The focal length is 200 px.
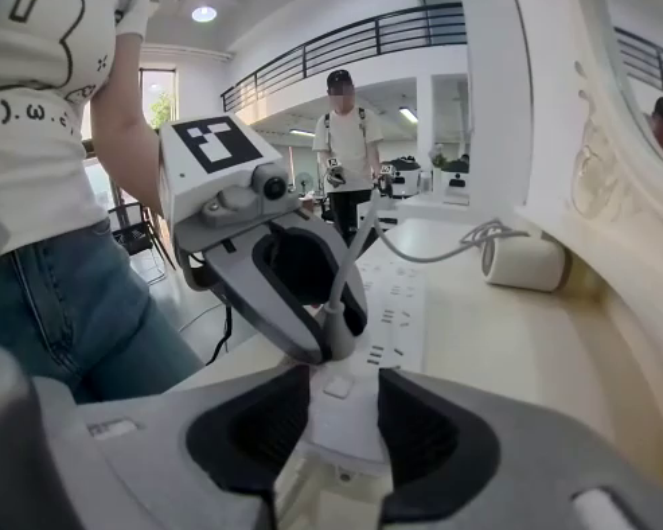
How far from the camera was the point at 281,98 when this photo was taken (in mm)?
3308

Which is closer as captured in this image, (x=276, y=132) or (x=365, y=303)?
(x=365, y=303)

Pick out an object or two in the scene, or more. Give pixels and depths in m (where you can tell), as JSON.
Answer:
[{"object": "person", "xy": [342, 151]}, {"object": "hair dryer", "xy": [523, 261], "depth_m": 0.194}]

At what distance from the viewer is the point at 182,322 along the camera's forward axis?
1545 mm

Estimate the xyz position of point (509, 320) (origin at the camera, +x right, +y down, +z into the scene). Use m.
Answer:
(0.191, 0.061, 0.170)

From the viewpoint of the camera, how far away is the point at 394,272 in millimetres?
230

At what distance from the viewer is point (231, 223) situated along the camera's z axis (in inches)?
5.19

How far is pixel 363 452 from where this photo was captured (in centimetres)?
7.9

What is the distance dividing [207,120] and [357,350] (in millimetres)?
204

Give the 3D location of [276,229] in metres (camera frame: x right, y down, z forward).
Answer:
(-0.043, -0.027, 0.154)

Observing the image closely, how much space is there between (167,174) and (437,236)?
492 millimetres

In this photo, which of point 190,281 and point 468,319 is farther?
point 468,319

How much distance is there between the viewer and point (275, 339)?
4.61 inches

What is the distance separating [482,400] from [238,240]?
156 millimetres

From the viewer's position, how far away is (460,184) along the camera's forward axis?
1.83m

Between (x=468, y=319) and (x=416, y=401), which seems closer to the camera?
(x=416, y=401)

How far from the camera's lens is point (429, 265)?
299mm

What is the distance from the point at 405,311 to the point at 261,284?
0.396ft
